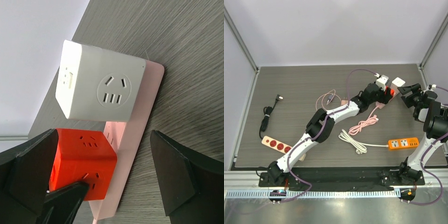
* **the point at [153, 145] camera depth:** 0.14 m
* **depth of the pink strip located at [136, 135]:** 0.19 m
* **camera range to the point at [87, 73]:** 0.14 m
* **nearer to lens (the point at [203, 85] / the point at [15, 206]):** The point at [15, 206]
